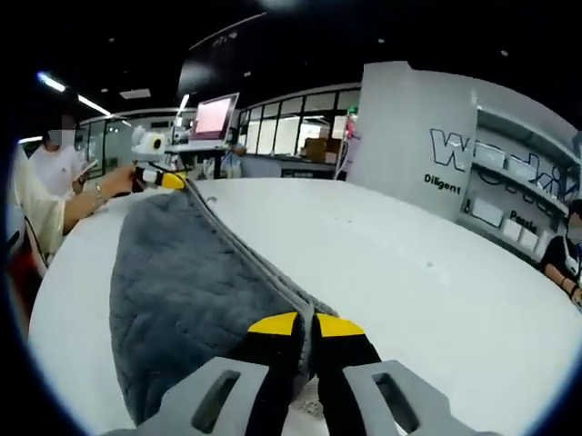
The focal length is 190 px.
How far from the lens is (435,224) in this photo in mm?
568

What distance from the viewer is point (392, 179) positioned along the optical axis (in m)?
2.334

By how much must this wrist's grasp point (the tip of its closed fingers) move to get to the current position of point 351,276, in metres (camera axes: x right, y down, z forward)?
(0.051, 0.007, 0.105)

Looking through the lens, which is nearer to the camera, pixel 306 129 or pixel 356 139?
pixel 356 139

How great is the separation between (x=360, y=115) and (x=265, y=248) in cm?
279.7

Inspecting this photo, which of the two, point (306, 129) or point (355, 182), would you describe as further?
point (306, 129)

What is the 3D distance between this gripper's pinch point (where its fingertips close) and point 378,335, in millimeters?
76

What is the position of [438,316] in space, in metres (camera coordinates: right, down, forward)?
(0.162, 0.106, 0.168)

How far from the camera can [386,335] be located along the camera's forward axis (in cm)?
14.6

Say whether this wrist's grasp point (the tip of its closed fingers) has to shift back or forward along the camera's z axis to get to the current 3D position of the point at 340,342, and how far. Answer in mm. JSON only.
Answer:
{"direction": "back", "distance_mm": 51}

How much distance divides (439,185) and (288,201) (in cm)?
229.4

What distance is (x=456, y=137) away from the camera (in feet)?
5.269

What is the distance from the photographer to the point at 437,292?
0.211 meters

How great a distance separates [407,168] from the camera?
7.111 feet

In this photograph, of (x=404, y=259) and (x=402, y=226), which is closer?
(x=404, y=259)

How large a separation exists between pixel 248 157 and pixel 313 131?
1956 mm

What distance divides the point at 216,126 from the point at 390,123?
2.329 m

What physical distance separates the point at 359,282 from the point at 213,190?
0.490m

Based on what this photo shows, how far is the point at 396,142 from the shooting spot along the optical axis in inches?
85.44

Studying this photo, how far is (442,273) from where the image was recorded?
26.1 centimetres

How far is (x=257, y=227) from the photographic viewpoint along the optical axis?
1.081 ft

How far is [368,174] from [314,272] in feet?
8.449

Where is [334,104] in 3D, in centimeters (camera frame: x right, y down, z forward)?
(64.6, -250.0, 329.0)

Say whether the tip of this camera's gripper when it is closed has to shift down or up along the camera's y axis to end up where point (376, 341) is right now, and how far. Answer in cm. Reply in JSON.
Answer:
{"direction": "down", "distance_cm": 4.6}

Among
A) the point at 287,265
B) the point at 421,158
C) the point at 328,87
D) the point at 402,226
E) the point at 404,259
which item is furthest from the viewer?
the point at 328,87

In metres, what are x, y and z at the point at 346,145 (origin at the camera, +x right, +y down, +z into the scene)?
(0.615, -1.123, 2.438)

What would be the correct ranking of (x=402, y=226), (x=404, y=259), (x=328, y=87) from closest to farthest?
(x=404, y=259) → (x=402, y=226) → (x=328, y=87)
